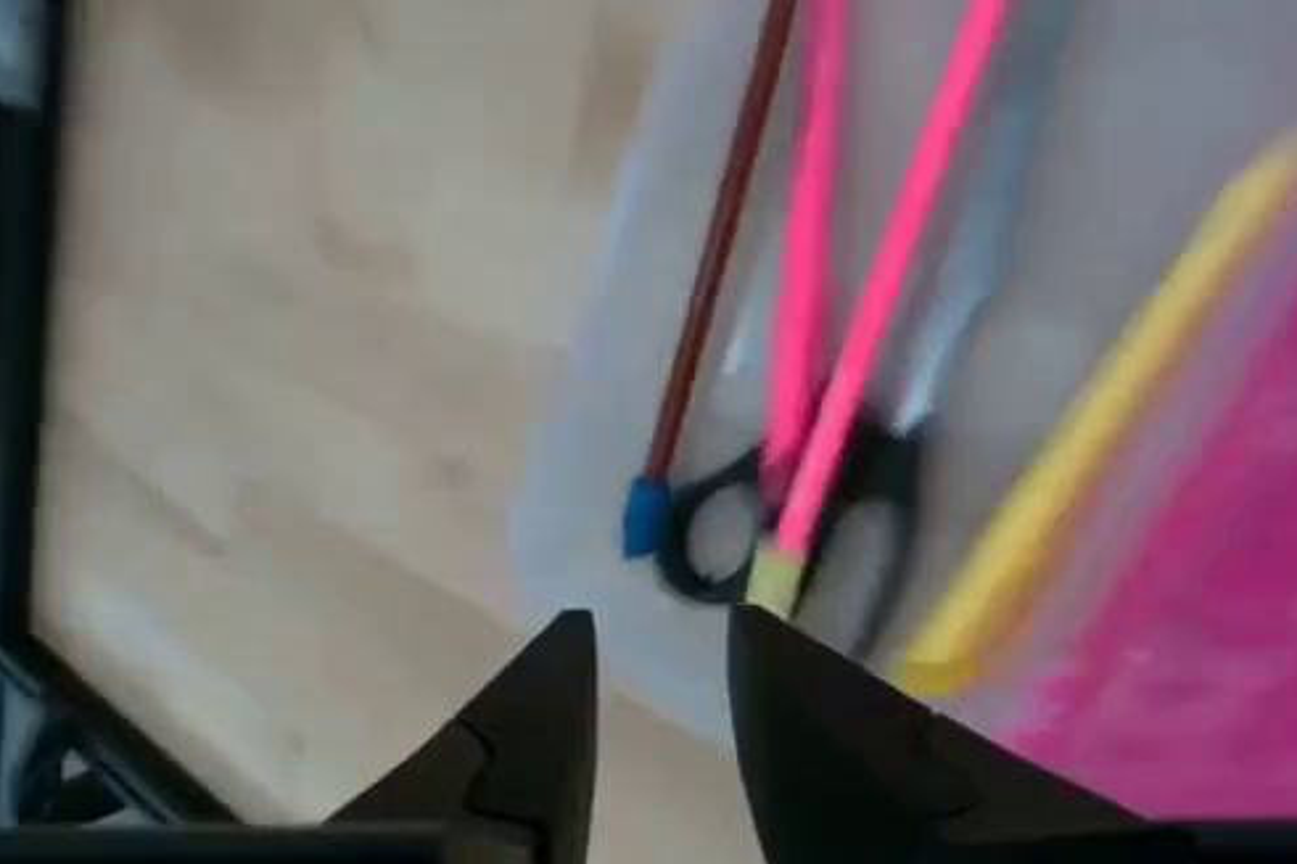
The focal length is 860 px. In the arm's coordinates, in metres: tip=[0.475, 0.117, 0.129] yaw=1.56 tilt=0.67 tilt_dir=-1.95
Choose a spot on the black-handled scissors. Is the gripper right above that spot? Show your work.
Black-handled scissors: pixel (878, 471)
Going straight down, the gripper lands at: (903, 519)
Offset right in the picture ≈ -0.006 m
Offset up in the picture ≈ 0.011 m
Picture right, in the arm's axes = (cos(yaw), sin(yaw)) = (cos(1.56), sin(1.56)) = (0.011, 1.000)
Picture up, in the arm's axes = (-sin(yaw), cos(yaw)) = (-1.000, 0.011)
Move = offset right × picture right + offset up × picture up = -0.006 × (0.011, 1.000) + 0.011 × (-1.000, 0.011) = (-0.011, -0.006) m
Goal = tip + move = (0.475, 0.117) + (-0.011, -0.006) = (0.464, 0.111) m
Length of the move = √((-0.011)² + (-0.006)²) = 0.013 m
Lined up (within 0.02 m)? 0.013 < 0.02, so yes
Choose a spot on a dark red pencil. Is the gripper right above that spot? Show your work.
Dark red pencil: pixel (711, 268)
Going straight down, the gripper lands at: (903, 519)
Offset right in the picture ≈ -0.053 m
Offset up in the picture ≈ 0.061 m
Picture right, in the arm's axes = (cos(yaw), sin(yaw)) = (cos(1.56), sin(1.56)) = (0.011, 1.000)
Picture up, in the arm's axes = (-sin(yaw), cos(yaw)) = (-1.000, 0.011)
Move = offset right × picture right + offset up × picture up = -0.053 × (0.011, 1.000) + 0.061 × (-1.000, 0.011) = (-0.062, -0.052) m
Goal = tip + move = (0.475, 0.117) + (-0.062, -0.052) = (0.413, 0.065) m
Length of the move = √((-0.062)² + (-0.052)²) = 0.081 m
Lined up (within 0.02 m)? 0.081 ≥ 0.02, so no
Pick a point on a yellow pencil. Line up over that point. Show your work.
Yellow pencil: pixel (1097, 434)
Going straight down, the gripper lands at: (903, 519)
Offset right in the picture ≈ 0.037 m
Offset up in the picture ≈ 0.020 m
Picture right, in the arm's axes = (cos(yaw), sin(yaw)) = (cos(1.56), sin(1.56)) = (0.011, 1.000)
Picture up, in the arm's axes = (-sin(yaw), cos(yaw)) = (-1.000, 0.011)
Move = offset right × picture right + offset up × picture up = 0.037 × (0.011, 1.000) + 0.020 × (-1.000, 0.011) = (-0.020, 0.037) m
Goal = tip + move = (0.475, 0.117) + (-0.020, 0.037) = (0.455, 0.154) m
Length of the move = √((-0.020)² + 0.037²) = 0.042 m
Already lined up (within 0.02 m)? 0.042 ≥ 0.02, so no
